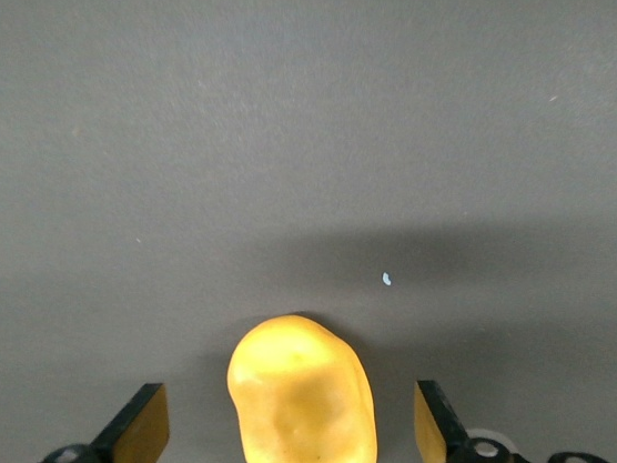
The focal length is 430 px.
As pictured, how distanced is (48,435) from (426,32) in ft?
0.950

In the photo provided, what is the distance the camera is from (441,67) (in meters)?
0.206

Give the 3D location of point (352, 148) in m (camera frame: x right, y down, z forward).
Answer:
(0.022, -0.041, 0.212)

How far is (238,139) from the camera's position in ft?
0.702

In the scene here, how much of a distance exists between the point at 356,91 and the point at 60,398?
0.739 ft

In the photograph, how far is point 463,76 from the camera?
0.677 feet

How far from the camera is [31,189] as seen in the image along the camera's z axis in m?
0.221

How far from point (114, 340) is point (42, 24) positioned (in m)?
0.159

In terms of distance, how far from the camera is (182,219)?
0.720 feet

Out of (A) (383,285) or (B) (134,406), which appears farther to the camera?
(A) (383,285)

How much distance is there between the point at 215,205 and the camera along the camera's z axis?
0.716ft

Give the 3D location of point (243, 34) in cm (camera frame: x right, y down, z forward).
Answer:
(-3.1, -9.4, 20.9)

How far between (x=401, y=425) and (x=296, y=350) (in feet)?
0.281

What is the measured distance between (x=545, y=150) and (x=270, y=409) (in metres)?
0.179

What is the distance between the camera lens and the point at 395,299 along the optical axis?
0.720 ft

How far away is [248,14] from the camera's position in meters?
0.208

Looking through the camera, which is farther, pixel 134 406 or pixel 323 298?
pixel 323 298

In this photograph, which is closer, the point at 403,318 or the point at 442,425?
the point at 442,425

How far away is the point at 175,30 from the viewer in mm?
210

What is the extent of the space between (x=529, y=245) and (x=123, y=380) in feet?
0.736

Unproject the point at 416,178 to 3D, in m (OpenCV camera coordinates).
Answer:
(0.053, -0.026, 0.212)
